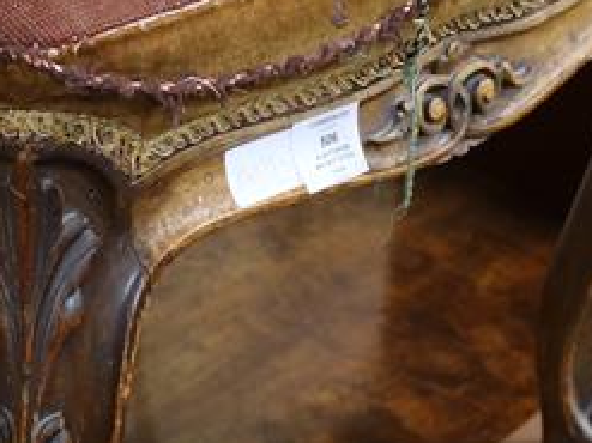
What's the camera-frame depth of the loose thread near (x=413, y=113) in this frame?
Somewhere near 4 feet.

